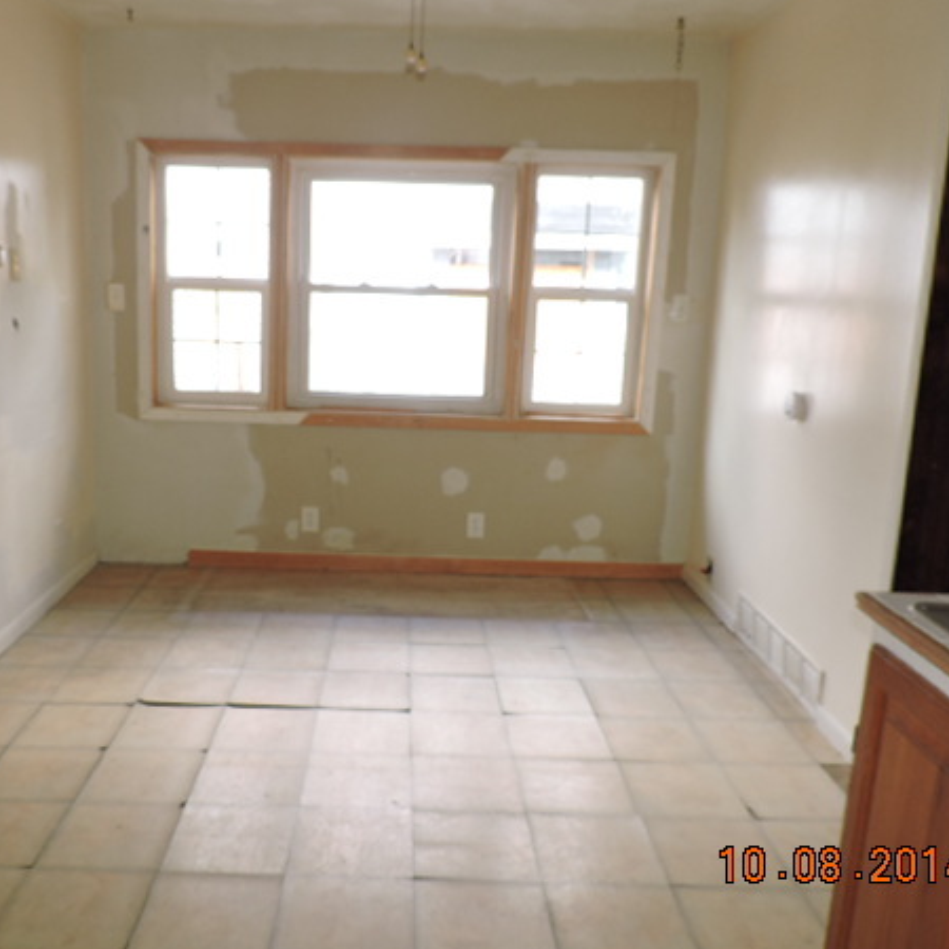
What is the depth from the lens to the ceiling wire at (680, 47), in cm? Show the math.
Edges: (682, 16), (679, 72)
True size across the view ~ 22.9 cm
Apparent size = sqrt((682 - 679)**2 + (72 - 16)**2) = 56 px
Focal length ~ 940 px
Distance from the camera = focal length * true size / apparent size = 940 * 22.9 / 56 = 384.4 cm
